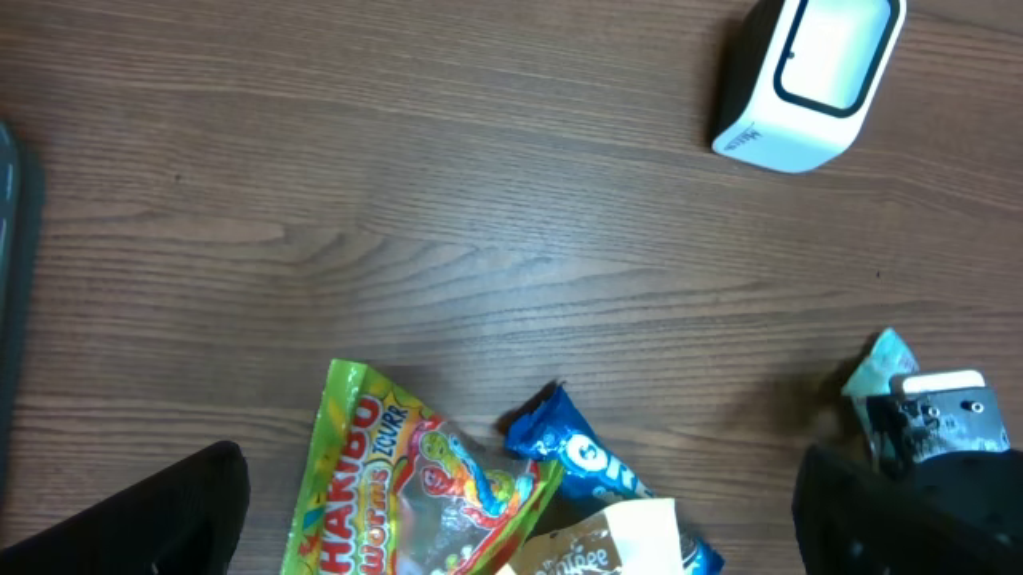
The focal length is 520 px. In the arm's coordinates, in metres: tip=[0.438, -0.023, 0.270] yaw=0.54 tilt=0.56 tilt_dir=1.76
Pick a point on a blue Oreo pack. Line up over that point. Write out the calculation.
Blue Oreo pack: at (552, 433)
Going straight down, the gripper lands at: (430, 360)
Error right in the image ≈ 0.080 m
Error up in the image ≈ -0.047 m
Image right, in the arm's axes = (cos(yaw), sin(yaw)) = (cos(0.54), sin(0.54)) = (0.858, 0.514)
Image up, in the arm's axes = (-sin(yaw), cos(yaw)) = (-0.514, 0.858)
Move = error right * image right + error up * image up = 0.080 * (0.858, 0.514) + (-0.047) * (-0.514, 0.858) = (0.093, 0.001) m
Target = tip + move = (0.438, -0.023) + (0.093, 0.001) = (0.531, -0.022) m
Length of the move = sqrt(0.093^2 + 0.001^2) = 0.093 m
Lined up before moving (within 0.02 m)? 0.093 >= 0.02, so no
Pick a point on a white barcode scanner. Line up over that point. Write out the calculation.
White barcode scanner: at (811, 48)
Going straight down, the gripper lands at: (430, 360)
Error right in the image ≈ 0.247 m
Error up in the image ≈ 0.215 m
Image right, in the arm's axes = (cos(yaw), sin(yaw)) = (cos(0.54), sin(0.54)) = (0.858, 0.514)
Image up, in the arm's axes = (-sin(yaw), cos(yaw)) = (-0.514, 0.858)
Move = error right * image right + error up * image up = 0.247 * (0.858, 0.514) + 0.215 * (-0.514, 0.858) = (0.101, 0.311) m
Target = tip + move = (0.438, -0.023) + (0.101, 0.311) = (0.539, 0.288) m
Length of the move = sqrt(0.101^2 + 0.311^2) = 0.327 m
Lined up before moving (within 0.02 m)? 0.327 >= 0.02, so no
